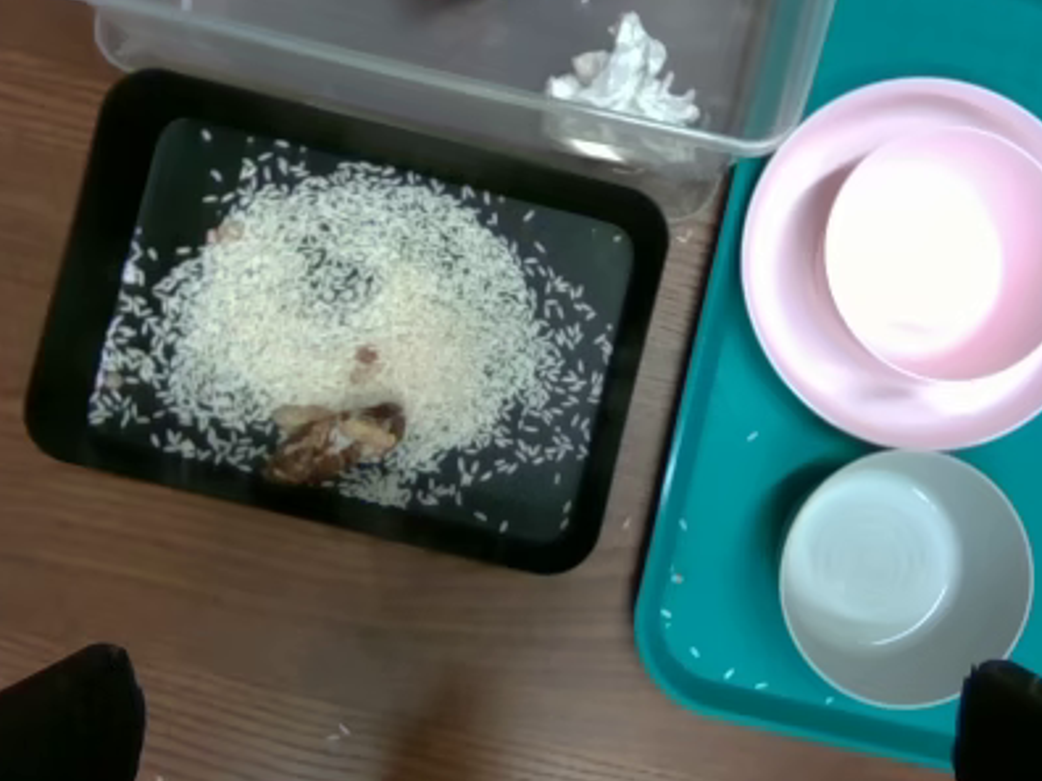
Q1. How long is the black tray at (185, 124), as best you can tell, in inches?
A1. 10.8 in

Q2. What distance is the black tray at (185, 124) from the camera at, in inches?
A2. 16.8 in

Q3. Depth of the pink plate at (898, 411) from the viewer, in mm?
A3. 431 mm

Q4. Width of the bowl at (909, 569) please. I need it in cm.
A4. 11.5 cm

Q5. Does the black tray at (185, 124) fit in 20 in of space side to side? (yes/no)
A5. yes

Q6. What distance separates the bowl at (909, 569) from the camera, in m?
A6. 0.436 m

